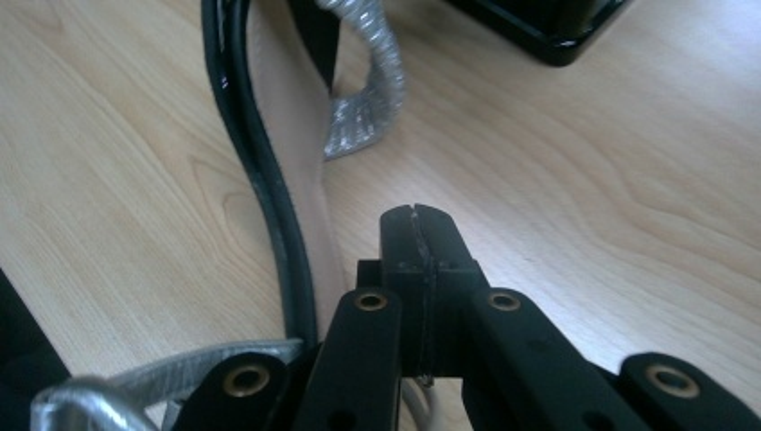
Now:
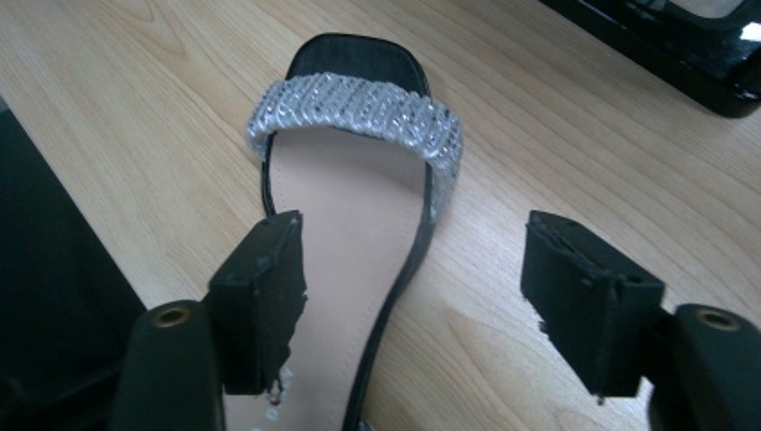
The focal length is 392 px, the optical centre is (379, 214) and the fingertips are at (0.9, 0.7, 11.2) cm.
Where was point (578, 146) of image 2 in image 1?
[420, 96]
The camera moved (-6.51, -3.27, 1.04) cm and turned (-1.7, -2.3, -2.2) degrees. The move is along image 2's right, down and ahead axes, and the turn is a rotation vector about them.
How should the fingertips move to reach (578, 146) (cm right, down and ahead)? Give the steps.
Same point in image 1: (420, 96)
Lens distortion: small
Corrected for the turn = (420, 96) rotated by (1.7, 2.3, 2.2) degrees = (441, 85)
Parallax in x = 441 - 578 = -137 px
Pixels from centre = 441 - 379 = 62 px
Depth = (focal length · move right - pixels from centre · move ahead) / parallax = (392 · (-6.51) - 62 · 1.04) / (-137) = (-2551.92 - 64.48) / (-137) = -2616.4 / (-137) = 19.1 cm
Right of the camera = (x - centre x) · depth / focal length = (578 - 379) · 19.1 / 392 = 9.7 cm
Down from the camera = (y - centre y) · depth / focal length = (146 - 214) · 19.1 / 392 = -3.3 cm
Offset = (right, down, depth) - fingertips = (9.7, -3.3, 19.1) - (0.9, 0.7, 11.2) = (8.8, -4.0, 7.9) cm
Is that point where the fingertips would close? no
